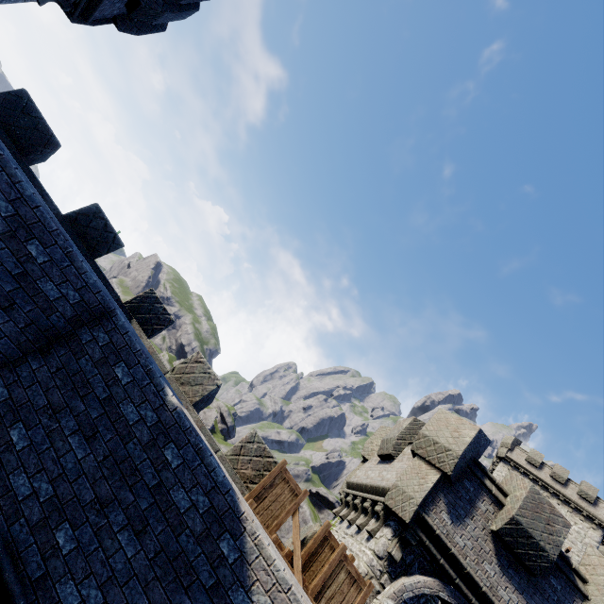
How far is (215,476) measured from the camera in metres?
4.54

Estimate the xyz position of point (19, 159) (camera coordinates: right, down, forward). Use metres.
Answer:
(-6.90, -3.49, 7.37)

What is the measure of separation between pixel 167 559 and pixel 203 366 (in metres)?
5.78

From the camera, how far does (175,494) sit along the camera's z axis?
4.36 m

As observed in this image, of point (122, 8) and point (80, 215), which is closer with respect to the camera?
point (80, 215)

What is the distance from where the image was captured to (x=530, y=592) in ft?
26.3

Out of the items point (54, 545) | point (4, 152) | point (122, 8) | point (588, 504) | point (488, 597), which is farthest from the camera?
point (588, 504)

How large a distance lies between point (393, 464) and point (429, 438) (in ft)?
7.13

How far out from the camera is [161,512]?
423cm

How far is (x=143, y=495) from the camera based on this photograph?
429 centimetres

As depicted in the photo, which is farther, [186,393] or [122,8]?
[122,8]

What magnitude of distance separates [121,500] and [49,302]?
10.8ft

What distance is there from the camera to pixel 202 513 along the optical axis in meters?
4.30

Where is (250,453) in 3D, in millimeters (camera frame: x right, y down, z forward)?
(-1458, 4295, 8562)

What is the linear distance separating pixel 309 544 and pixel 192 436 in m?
5.23

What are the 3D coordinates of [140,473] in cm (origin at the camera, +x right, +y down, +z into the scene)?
(-236, 250, 441)

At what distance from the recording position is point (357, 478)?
12.6 m

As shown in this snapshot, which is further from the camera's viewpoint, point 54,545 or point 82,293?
point 82,293

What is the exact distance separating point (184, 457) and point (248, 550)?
1564mm

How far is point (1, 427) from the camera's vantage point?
173 inches

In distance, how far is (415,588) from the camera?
7.84 m

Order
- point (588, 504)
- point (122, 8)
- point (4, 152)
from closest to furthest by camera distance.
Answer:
point (4, 152), point (122, 8), point (588, 504)

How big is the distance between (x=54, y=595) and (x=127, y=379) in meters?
2.65
